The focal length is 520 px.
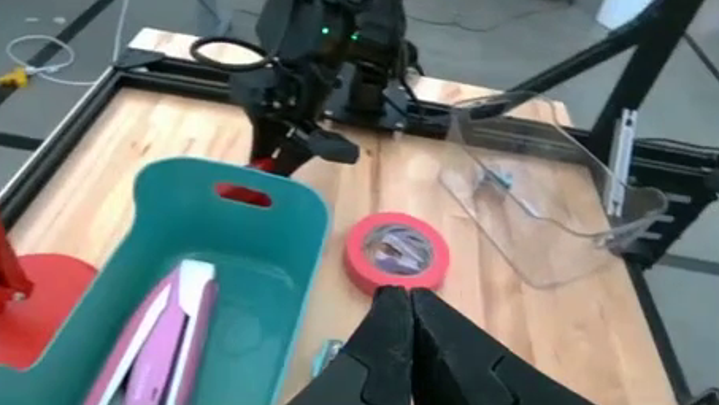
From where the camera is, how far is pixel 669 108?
2865mm

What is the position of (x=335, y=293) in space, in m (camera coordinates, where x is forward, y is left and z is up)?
(0.552, 0.026, -0.098)

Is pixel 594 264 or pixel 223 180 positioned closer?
pixel 223 180

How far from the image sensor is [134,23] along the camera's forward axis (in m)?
2.64

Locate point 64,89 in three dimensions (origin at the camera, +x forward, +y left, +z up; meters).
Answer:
(2.171, 1.235, 0.470)

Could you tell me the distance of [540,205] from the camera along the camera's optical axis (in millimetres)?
719

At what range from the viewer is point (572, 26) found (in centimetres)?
358.8

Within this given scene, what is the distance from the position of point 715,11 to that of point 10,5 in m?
5.00

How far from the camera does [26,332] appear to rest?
43.5cm

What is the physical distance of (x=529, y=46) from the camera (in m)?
3.24

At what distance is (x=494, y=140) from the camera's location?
794mm

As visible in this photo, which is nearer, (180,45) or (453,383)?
(453,383)

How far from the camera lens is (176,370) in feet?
1.39

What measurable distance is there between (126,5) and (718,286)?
3.00m

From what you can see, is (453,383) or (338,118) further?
(338,118)

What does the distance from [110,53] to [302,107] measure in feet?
7.43

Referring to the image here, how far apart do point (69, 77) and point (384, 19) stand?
2.05 m
